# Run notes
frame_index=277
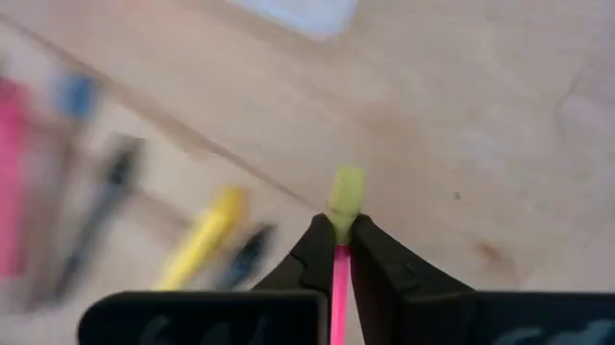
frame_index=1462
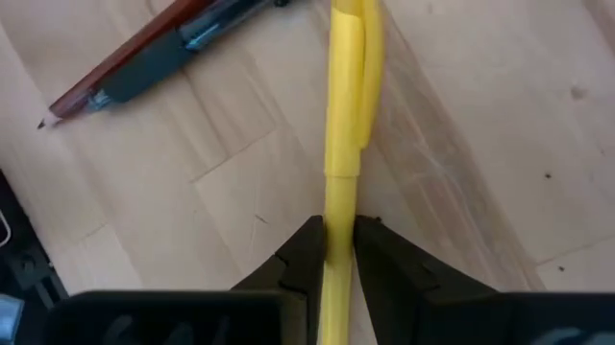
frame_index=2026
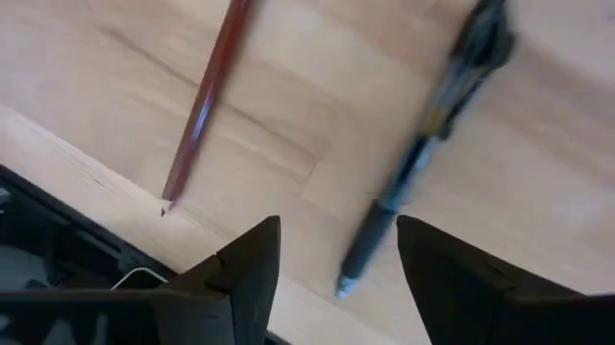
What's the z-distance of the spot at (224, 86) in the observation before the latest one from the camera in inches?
Around 4.5 inches.

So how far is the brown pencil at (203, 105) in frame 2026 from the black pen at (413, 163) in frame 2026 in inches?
Around 3.5 inches.

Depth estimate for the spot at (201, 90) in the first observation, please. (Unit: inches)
Around 6.6 inches.

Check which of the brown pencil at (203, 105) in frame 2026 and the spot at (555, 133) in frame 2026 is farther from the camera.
The brown pencil at (203, 105) in frame 2026.

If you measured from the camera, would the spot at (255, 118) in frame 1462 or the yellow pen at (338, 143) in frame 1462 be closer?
The yellow pen at (338, 143) in frame 1462.

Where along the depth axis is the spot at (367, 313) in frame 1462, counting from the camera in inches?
Around 4.2 inches.

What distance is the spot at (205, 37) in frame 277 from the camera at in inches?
Around 6.4 inches.

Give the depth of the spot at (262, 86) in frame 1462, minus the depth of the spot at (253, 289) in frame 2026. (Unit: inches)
1.6 inches.

